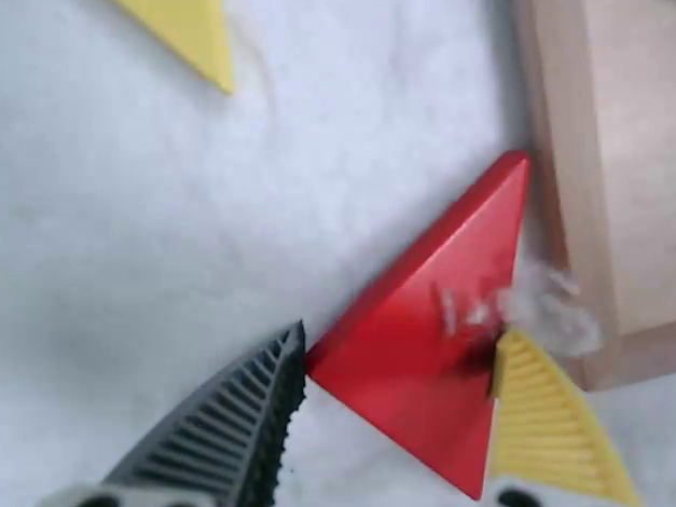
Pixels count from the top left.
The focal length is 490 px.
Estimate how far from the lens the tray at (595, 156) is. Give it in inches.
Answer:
4.4 inches
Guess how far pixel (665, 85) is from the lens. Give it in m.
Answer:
0.107 metres
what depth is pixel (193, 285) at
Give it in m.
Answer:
0.120 metres
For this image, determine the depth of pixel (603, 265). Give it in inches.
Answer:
4.7 inches
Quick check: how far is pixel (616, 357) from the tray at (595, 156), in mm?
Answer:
54 millimetres
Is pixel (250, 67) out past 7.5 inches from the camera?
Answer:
no
